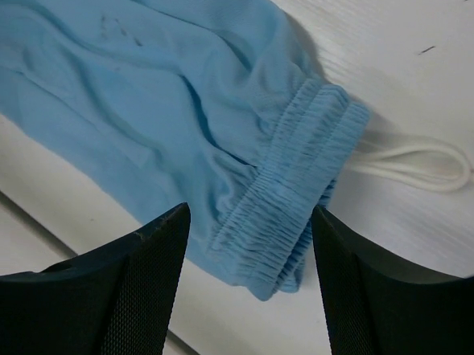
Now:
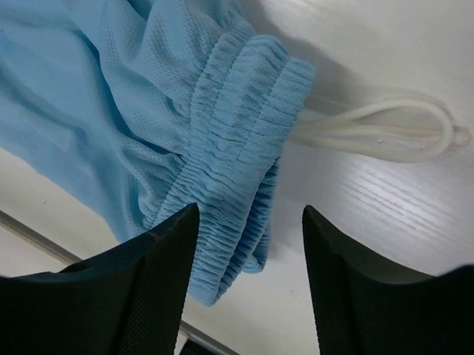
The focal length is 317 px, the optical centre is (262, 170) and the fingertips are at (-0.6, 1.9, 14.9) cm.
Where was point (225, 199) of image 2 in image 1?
[291, 203]
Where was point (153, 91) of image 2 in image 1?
[246, 115]
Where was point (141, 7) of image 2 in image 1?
[241, 59]
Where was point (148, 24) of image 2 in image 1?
[256, 65]
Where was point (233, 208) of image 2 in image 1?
[297, 210]
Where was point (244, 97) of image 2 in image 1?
[320, 122]
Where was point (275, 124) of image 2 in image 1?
[342, 143]
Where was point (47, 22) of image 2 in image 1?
[155, 66]
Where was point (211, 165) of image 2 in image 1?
[283, 174]
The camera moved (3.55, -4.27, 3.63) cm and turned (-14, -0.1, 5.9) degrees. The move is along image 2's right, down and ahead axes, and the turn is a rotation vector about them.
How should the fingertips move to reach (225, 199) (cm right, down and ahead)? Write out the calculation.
In image 1: (291, 203)
Lens distortion: small
Corrected for the turn = (291, 203) rotated by (14, 0.1, -5.9) degrees = (291, 122)
Parallax in y = 122 - 199 = -77 px
Pixels from centre = 122 - 170 = -48 px
Depth = (focal length × move down - pixels from centre × move ahead) / parallax = (317 × (-4.27) - (-48) × 3.63) / (-77) = (-1353.59 - (-174.24)) / (-77) = -1179.35 / (-77) = 15.3 cm
Right of the camera = (x - centre x) × depth / focal length = (225 - 262) × 15.3 / 317 = -1.8 cm
Down from the camera = (y - centre y) × depth / focal length = (199 - 170) × 15.3 / 317 = 1.4 cm
From the fingertips = (right, down, depth) - fingertips = (-1.8, 1.4, 15.3) - (-0.6, 1.9, 14.9) = (-1.2, -0.5, 0.4) cm
Would the fingertips close on that exact spot? maybe
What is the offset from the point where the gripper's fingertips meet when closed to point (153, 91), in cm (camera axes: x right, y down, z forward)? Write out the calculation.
In image 1: (246, 115)
Lens distortion: small
Corrected for the turn = (246, 115) rotated by (14, 0.1, -5.9) degrees = (235, 32)
Parallax in x = 235 - 153 = 82 px
Pixels from centre = 235 - 262 = -27 px
Depth = (focal length × move right - pixels from centre × move ahead) / parallax = (317 × 3.55 - (-27) × 3.63) / 82 = (1125.35 - (-98.01)) / 82 = 1223.36 / 82 = 14.9 cm
Right of the camera = (x - centre x) × depth / focal length = (153 - 262) × 14.9 / 317 = -5.1 cm
Down from the camera = (y - centre y) × depth / focal length = (91 - 170) × 14.9 / 317 = -3.7 cm
From the fingertips = (right, down, depth) - fingertips = (-5.1, -3.7, 14.9) - (-0.6, 1.9, 14.9) = (-4.5, -5.6, 0.0) cm
Would the fingertips close on that exact spot? no
